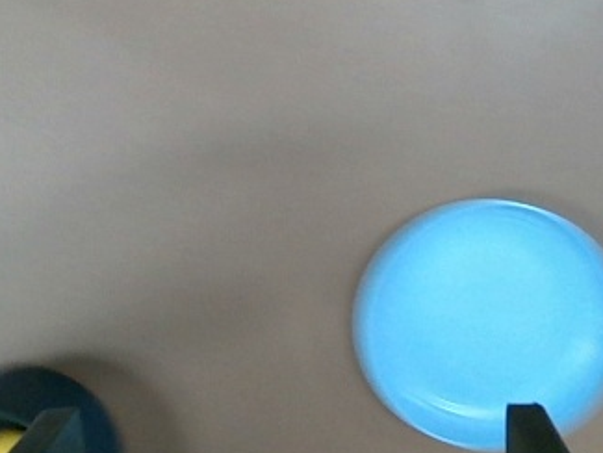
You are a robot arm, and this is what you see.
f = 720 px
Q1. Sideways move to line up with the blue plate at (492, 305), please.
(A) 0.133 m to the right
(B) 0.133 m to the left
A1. A

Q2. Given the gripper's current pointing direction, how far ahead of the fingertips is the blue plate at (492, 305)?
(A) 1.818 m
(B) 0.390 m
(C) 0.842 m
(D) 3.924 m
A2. B

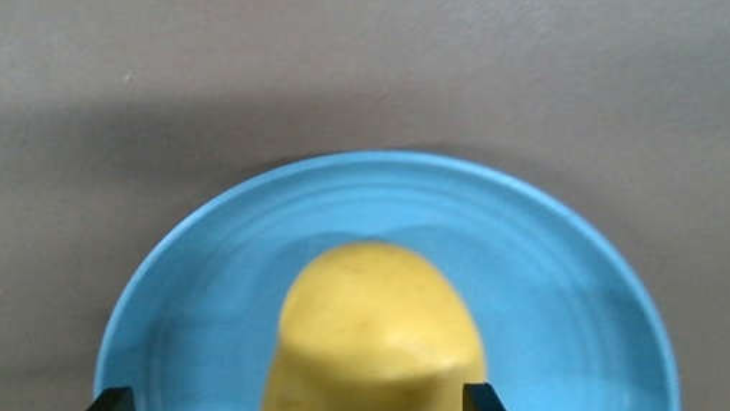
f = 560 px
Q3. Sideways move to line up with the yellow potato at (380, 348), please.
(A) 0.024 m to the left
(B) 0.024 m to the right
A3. B

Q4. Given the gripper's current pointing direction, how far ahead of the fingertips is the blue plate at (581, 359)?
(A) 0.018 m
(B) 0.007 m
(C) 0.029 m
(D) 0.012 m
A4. C

